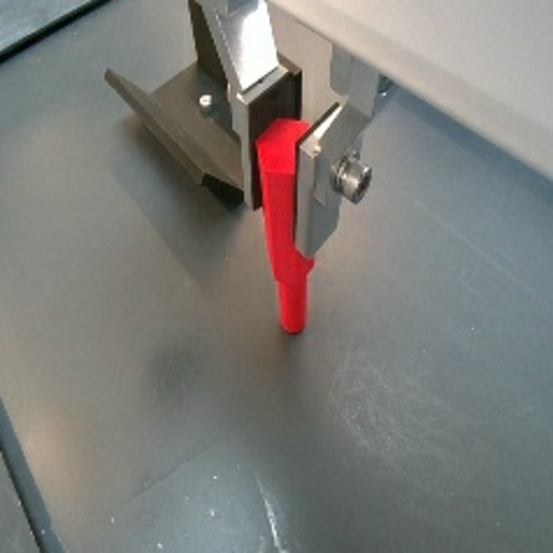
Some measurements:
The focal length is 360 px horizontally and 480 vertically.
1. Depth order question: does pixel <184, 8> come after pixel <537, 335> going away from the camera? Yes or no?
yes
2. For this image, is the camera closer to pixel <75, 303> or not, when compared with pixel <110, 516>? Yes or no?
no
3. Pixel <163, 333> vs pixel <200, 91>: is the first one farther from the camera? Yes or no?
no
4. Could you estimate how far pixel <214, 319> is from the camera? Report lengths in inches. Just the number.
8.5
